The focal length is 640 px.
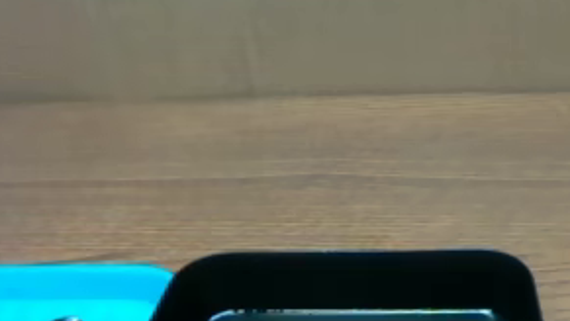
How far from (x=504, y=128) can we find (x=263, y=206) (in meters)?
0.221

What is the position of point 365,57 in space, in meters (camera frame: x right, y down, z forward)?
(0.080, -0.101, 0.615)

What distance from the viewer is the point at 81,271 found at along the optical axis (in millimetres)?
414

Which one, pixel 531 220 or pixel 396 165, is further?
pixel 396 165

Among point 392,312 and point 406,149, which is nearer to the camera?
point 392,312

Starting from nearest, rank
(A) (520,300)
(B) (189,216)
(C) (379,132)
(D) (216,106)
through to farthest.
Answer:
(A) (520,300) → (B) (189,216) → (C) (379,132) → (D) (216,106)

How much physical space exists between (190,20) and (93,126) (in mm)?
136

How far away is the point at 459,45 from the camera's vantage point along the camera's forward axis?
59.0 centimetres

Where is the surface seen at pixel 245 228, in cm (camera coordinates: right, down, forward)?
(-2.5, 4.6, 45.6)

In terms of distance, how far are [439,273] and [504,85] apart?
0.323 meters

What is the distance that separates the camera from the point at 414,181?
48.0 centimetres

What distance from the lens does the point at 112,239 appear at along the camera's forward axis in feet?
1.533

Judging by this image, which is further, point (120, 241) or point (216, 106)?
point (216, 106)

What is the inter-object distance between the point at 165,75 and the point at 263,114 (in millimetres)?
119

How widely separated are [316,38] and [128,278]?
1.009ft

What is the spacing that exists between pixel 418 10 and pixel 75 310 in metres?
0.378

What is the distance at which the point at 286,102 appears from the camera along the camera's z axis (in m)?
0.639

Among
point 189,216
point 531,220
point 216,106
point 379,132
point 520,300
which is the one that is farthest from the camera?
point 216,106

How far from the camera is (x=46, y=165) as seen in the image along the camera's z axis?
1.904 ft

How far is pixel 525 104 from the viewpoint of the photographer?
571mm

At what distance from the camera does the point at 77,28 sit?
65.9 centimetres

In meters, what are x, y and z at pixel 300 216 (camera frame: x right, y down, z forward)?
(0.013, 0.039, 0.461)

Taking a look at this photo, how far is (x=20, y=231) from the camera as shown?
491mm
